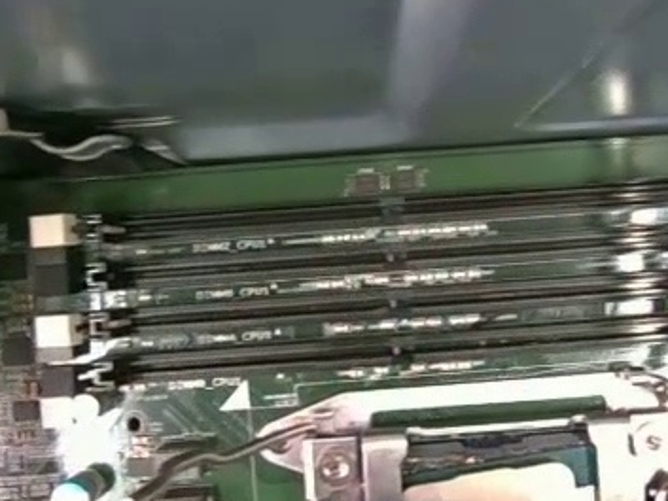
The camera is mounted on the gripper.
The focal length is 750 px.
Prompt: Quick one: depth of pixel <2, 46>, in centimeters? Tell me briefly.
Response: Along the camera's viewing axis, pixel <2, 46> is 9.7 centimeters out.

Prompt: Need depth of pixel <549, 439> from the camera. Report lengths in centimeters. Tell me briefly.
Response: Relative to the camera, pixel <549, 439> sits at a depth of 16.1 centimeters.

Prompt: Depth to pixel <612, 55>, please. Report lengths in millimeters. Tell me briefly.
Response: Relative to the camera, pixel <612, 55> sits at a depth of 109 millimeters.

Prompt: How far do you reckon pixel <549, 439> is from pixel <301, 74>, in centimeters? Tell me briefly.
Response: A string stretched from pixel <549, 439> to pixel <301, 74> would measure 9.7 centimeters.

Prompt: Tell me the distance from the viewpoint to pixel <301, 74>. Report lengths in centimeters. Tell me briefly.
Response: Pixel <301, 74> has a depth from the camera of 11.6 centimeters.

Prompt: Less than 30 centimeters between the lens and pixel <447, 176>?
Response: yep

